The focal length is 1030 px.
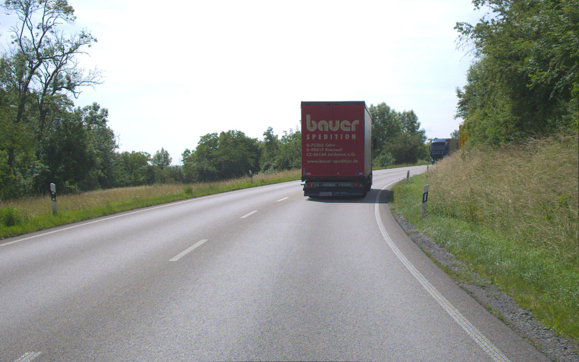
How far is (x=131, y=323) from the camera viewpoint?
992cm

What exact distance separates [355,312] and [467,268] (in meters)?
4.90

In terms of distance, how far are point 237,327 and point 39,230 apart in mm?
14454

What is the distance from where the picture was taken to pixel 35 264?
15.5 m

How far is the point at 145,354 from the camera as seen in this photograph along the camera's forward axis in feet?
27.1

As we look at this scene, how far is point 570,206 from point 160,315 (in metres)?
11.4

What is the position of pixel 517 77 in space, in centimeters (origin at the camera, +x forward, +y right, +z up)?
(3599, 802, 345)

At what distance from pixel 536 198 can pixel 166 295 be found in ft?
40.3

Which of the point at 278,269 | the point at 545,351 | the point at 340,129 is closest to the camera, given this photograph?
the point at 545,351

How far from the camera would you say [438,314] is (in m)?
10.6

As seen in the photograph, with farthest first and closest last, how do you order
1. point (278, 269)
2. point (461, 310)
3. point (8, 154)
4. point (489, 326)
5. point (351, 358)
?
1. point (8, 154)
2. point (278, 269)
3. point (461, 310)
4. point (489, 326)
5. point (351, 358)

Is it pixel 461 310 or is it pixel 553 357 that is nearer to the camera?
pixel 553 357

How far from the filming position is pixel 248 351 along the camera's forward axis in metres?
8.48

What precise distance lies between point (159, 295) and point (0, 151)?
67366mm

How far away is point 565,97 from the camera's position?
3397 cm

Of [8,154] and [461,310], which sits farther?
[8,154]

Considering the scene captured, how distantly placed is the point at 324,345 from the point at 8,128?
7257cm

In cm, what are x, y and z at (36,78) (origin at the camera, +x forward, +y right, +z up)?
(7895, -1914, 750)

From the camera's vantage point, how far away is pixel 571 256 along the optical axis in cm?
1550

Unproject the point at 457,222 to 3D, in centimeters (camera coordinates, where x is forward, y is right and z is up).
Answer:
(2345, 386, -102)

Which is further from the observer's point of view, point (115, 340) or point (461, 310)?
point (461, 310)

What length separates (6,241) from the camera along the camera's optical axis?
20439 mm

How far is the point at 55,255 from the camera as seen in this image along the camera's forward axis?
17.2 metres
